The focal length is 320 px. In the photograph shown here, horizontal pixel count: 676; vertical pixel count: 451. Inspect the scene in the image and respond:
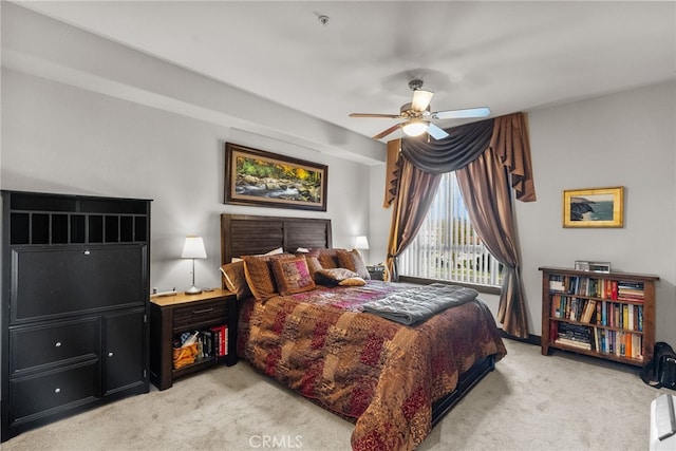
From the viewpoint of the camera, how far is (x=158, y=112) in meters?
3.21

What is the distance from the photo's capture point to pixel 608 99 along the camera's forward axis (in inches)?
136

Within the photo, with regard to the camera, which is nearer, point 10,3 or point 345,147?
point 10,3

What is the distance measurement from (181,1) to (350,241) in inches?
155

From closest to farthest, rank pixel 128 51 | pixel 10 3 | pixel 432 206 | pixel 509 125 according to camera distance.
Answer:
1. pixel 10 3
2. pixel 128 51
3. pixel 509 125
4. pixel 432 206

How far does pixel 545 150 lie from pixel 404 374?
3319 millimetres

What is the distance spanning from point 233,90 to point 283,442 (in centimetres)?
324

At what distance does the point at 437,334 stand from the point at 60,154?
3336mm

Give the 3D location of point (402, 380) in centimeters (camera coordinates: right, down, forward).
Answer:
(41, 97, 200)

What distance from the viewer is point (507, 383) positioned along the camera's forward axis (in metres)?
2.89

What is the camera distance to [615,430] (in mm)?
2217

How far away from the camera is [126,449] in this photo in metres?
1.99

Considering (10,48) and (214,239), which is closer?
(10,48)

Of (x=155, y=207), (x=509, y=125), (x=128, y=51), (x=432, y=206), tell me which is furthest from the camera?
(x=432, y=206)

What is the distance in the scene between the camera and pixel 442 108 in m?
3.81

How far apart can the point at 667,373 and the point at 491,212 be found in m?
2.19

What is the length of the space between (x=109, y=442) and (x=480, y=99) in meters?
4.41

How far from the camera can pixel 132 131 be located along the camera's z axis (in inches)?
119

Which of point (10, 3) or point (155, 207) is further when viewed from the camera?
point (155, 207)

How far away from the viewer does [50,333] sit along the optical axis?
2.27 meters

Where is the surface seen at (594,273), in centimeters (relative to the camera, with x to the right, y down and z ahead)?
(261, 48, 326)

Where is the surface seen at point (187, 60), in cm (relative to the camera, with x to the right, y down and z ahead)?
(-134, -146, 284)

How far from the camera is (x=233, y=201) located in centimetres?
380
